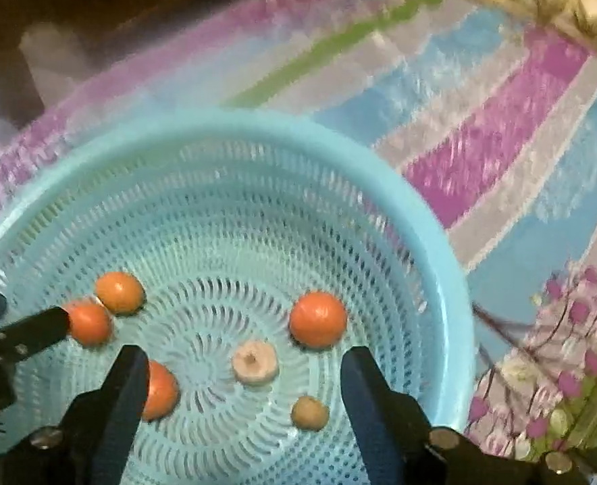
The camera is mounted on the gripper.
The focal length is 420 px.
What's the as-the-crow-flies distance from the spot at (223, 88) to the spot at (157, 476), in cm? 43.6 centimetres
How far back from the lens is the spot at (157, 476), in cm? 25.7 centimetres
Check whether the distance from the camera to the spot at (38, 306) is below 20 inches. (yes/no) yes
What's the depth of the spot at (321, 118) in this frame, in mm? 437 millimetres
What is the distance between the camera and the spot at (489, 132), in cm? 41.5 centimetres
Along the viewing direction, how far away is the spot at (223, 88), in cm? 49.2 centimetres
